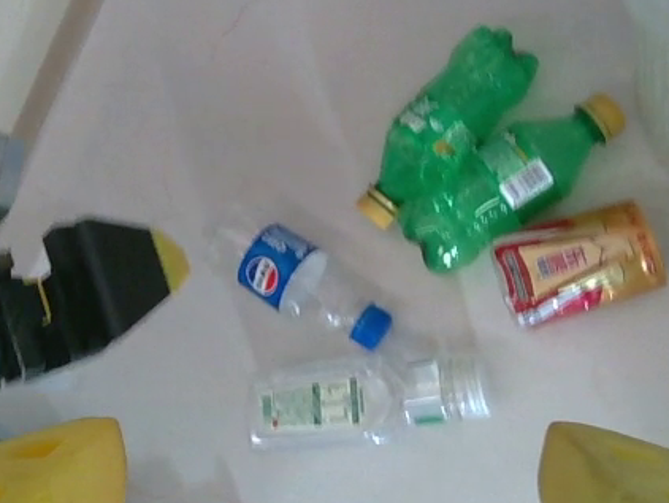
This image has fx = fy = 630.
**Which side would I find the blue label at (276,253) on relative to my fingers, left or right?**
left

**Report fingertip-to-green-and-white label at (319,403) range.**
32.2 cm

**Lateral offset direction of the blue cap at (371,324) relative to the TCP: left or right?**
right

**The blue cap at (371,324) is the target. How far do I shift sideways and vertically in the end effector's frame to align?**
2.8 cm to the right, 18.3 cm down

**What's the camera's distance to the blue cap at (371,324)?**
43.5 cm

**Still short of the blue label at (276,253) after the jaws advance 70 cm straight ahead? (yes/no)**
no

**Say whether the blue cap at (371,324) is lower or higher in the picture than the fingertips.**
higher

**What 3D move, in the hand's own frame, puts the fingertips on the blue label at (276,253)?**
4.0 cm to the left, 14.6 cm down, 32.6 cm forward

